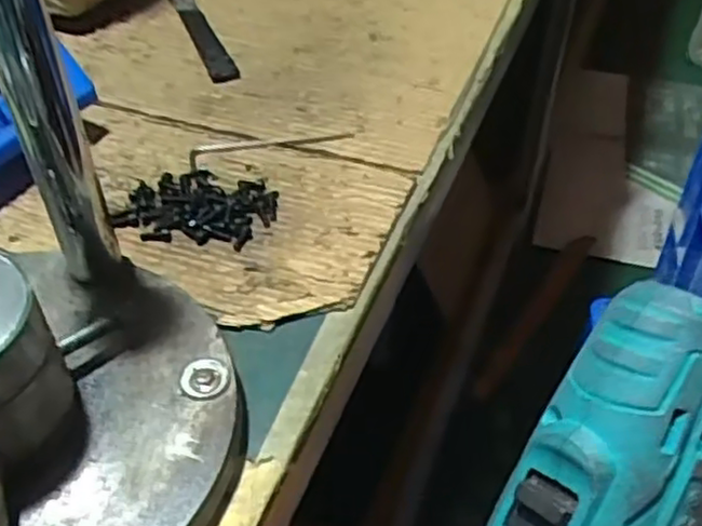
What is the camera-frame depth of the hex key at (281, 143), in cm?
47.0
